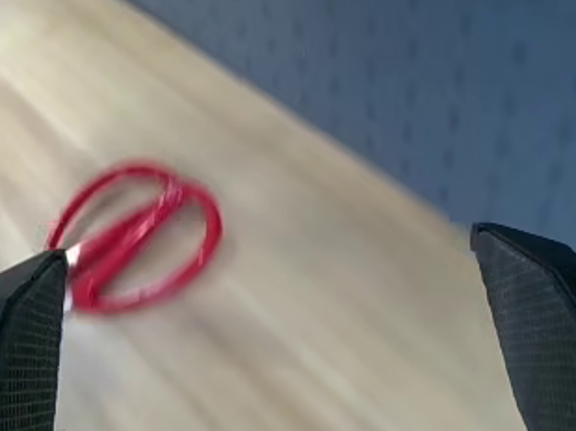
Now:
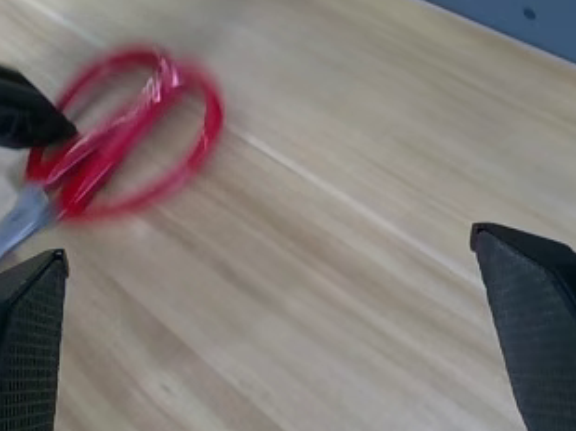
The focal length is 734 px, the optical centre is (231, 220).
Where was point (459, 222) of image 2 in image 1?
[405, 392]
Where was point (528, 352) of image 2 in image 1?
on the gripper
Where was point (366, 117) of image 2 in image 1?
[338, 284]
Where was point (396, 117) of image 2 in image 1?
[364, 288]
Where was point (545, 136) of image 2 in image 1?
[488, 327]
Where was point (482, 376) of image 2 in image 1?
out of view
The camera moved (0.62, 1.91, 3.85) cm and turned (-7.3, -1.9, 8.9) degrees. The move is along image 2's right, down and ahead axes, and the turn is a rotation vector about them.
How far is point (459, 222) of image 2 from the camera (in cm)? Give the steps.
Same point in image 1: (405, 392)
Lens distortion: small
Corrected for the turn = (405, 392) rotated by (7.3, 1.9, -8.9) degrees = (444, 267)
Disparity in y = 267 - 222 = 45 px
Pixels from centre = 267 - 220 = 47 px
Depth = (focal length * move down - pixels from centre * move ahead) / disparity = (734 * 1.91 - 47 * 3.85) / 45 = (1401.94 - 180.95) / 45 = 1220.99 / 45 = 27.1 cm
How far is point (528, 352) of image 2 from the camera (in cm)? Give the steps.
Same point in image 1: it moves with the camera, so can't triangulate
Depth ~ 10.8 cm
